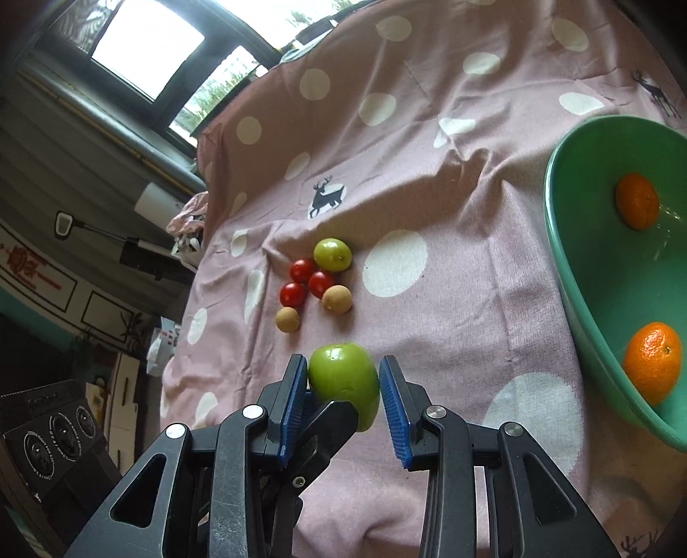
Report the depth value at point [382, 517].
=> 11.6 centimeters
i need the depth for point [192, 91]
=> 79.7 centimeters
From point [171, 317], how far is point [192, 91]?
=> 158.2 centimeters
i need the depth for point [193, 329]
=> 43.0 centimeters
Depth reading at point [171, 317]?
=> 173.0 centimeters
